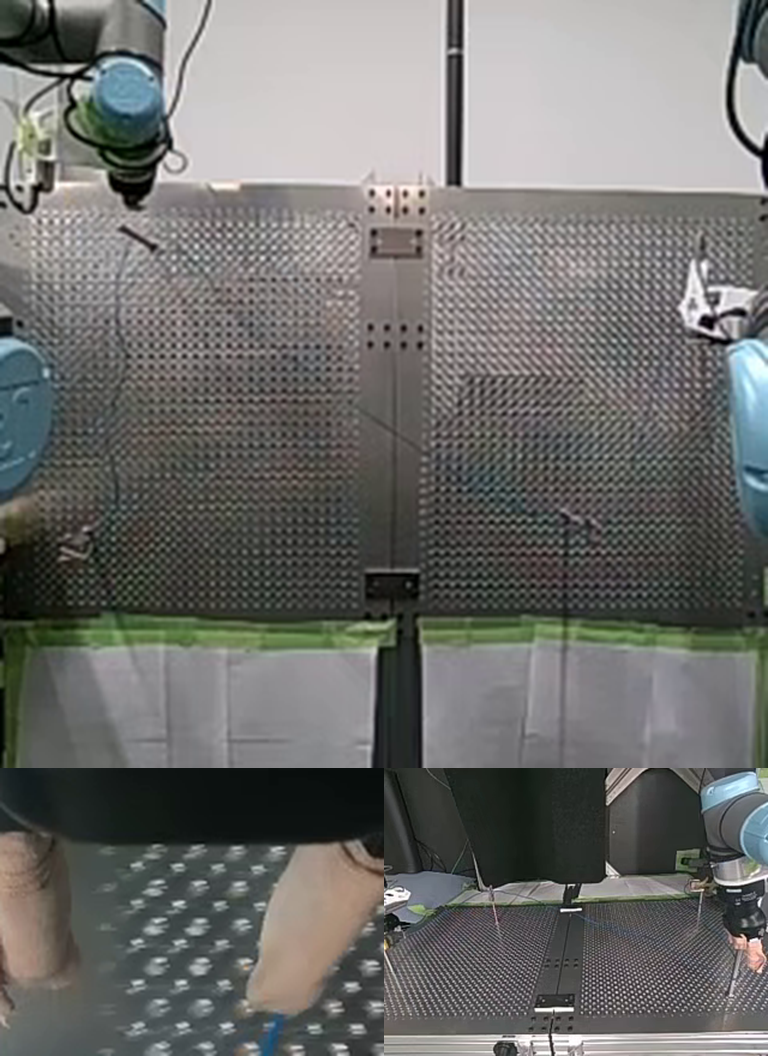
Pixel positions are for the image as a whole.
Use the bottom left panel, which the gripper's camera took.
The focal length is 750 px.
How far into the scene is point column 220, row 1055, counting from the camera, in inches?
13.2 inches
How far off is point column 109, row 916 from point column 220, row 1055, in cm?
8.2 centimetres
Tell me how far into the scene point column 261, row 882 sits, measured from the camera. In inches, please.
14.7 inches
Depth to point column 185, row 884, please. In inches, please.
14.5 inches
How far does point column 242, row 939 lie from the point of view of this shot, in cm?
36.0 centimetres
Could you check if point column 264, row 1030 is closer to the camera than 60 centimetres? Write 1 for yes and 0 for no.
1
